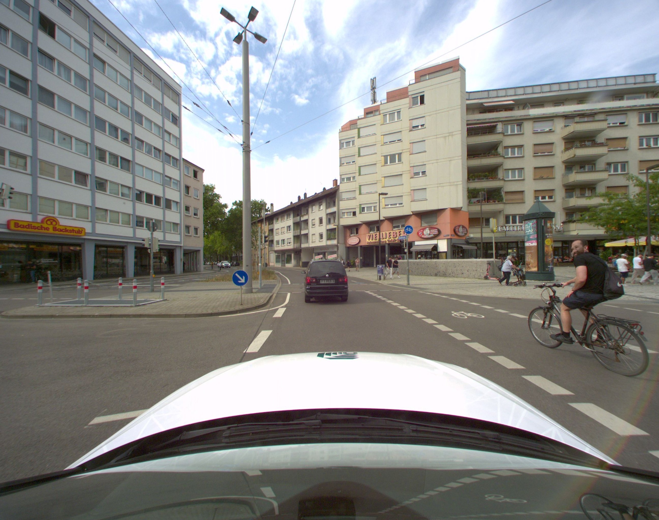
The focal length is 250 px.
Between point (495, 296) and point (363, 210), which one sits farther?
point (363, 210)

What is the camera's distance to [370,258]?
42.4m

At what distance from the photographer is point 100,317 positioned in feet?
26.1

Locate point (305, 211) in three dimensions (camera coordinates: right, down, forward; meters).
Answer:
(-5.89, -9.79, 51.46)

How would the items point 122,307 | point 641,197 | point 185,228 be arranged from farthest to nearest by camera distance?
point 185,228 > point 641,197 > point 122,307

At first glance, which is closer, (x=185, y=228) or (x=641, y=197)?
(x=641, y=197)

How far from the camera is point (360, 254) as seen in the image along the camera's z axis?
38.9m

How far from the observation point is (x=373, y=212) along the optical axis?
35.0m

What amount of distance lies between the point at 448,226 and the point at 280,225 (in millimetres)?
40515

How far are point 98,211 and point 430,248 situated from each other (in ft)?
109

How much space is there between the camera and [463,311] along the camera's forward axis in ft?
24.8

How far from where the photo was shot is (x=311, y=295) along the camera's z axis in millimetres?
9003

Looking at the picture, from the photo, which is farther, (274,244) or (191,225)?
(274,244)

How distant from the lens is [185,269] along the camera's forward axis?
2134 inches

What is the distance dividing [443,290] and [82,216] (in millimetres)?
29701

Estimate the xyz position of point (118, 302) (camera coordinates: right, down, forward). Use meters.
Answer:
(-8.96, 1.79, 10.26)

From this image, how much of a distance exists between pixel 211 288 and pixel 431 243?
23.7 m

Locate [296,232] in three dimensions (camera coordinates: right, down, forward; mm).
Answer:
(-7891, -5487, 52107)

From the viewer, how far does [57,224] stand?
19.5 meters

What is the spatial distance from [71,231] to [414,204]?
32482 mm

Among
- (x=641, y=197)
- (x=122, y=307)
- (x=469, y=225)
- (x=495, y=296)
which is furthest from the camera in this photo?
(x=469, y=225)

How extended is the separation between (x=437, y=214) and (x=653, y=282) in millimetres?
16998

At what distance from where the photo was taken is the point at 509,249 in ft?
97.9
